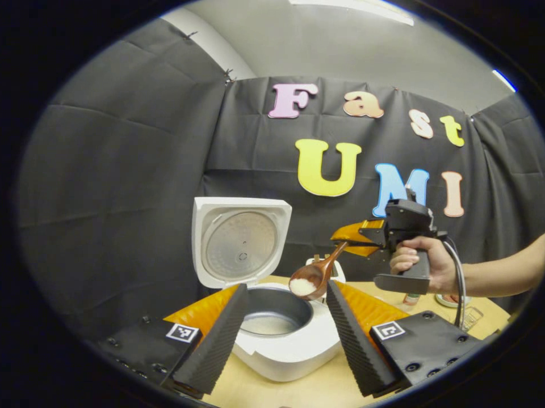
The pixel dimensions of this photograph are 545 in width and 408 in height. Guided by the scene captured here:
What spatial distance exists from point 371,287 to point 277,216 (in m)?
0.698

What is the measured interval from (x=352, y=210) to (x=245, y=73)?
2.428 meters

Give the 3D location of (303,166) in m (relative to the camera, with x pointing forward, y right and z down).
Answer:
(0.926, 0.161, -0.224)

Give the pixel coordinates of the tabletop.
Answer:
[318, 388]

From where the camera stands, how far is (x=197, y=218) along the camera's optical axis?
1.031 ft

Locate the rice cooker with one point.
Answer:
(289, 345)

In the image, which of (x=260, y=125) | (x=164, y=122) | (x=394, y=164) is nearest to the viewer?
(x=164, y=122)

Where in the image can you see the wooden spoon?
[311,278]

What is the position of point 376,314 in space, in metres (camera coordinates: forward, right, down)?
(0.075, 0.060, 0.075)

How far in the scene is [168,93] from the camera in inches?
25.05

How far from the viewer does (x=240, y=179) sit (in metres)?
0.990

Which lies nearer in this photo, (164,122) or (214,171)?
(164,122)

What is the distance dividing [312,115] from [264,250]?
0.892m

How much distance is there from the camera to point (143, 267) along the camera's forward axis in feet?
2.060

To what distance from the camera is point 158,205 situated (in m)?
0.727

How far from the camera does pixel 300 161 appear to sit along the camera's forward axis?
3.047ft

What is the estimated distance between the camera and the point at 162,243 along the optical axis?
73.9cm

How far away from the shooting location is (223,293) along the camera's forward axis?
4.82 inches

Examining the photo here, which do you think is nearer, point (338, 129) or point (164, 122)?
point (164, 122)

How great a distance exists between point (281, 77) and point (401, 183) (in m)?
1.104
